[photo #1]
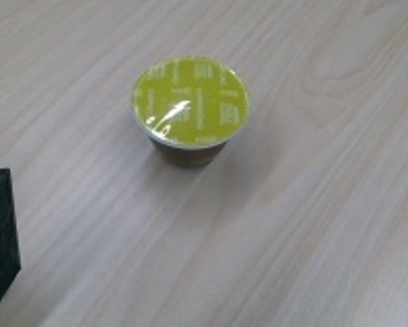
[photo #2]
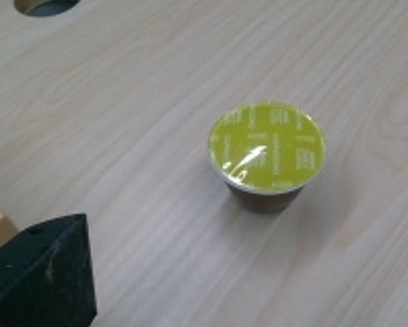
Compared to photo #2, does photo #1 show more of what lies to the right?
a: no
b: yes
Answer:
b
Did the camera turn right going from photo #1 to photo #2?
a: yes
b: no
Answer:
b
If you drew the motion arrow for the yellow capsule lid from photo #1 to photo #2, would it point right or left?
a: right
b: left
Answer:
a
